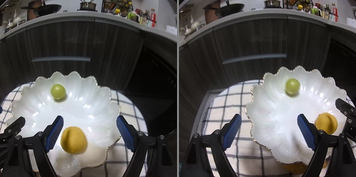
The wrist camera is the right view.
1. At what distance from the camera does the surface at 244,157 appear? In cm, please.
14.6 cm
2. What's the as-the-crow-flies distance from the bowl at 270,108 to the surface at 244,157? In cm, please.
15.0 cm
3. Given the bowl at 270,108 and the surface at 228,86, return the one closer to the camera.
the bowl at 270,108
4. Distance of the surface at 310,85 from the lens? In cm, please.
27.1 cm
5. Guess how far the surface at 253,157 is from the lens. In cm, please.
14.5 cm
